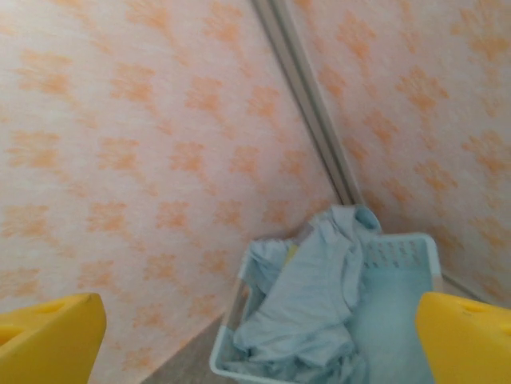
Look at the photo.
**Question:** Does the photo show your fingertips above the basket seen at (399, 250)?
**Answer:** no

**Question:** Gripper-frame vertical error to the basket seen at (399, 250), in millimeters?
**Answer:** down 200 millimeters

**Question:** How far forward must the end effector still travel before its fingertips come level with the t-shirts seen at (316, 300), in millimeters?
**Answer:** 264 millimeters

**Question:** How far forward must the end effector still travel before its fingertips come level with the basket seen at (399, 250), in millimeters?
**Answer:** 293 millimeters

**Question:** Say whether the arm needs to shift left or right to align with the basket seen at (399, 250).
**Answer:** right

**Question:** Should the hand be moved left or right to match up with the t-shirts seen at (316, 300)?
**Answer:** right

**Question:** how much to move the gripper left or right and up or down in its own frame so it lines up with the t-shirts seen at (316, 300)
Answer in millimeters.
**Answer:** right 82 millimeters and down 266 millimeters

